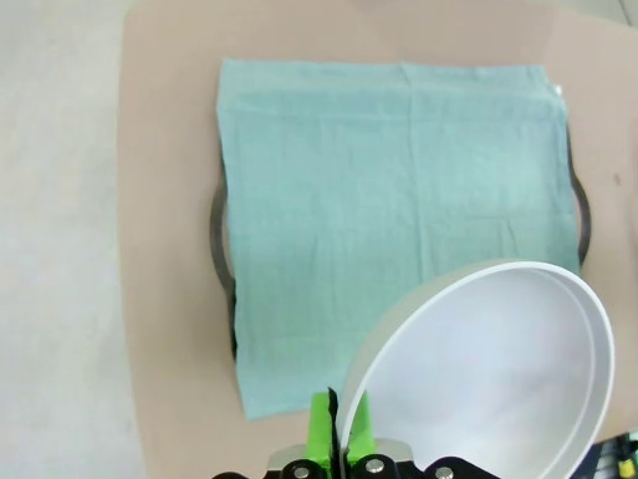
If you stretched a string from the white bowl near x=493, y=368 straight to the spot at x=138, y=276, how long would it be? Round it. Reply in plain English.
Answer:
36 cm or so.
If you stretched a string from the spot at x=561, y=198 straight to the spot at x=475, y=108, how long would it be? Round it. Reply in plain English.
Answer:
17 cm or so.
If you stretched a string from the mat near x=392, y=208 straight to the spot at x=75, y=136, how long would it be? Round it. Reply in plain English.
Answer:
100 cm or so.
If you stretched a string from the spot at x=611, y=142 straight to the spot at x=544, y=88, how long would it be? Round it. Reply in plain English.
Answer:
15 cm or so.
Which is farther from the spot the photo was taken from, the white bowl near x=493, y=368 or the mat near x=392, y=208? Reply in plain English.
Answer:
The mat is further away.
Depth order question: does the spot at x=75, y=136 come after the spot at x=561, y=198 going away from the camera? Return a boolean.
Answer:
True
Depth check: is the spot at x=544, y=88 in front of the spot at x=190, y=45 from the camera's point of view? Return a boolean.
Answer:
False
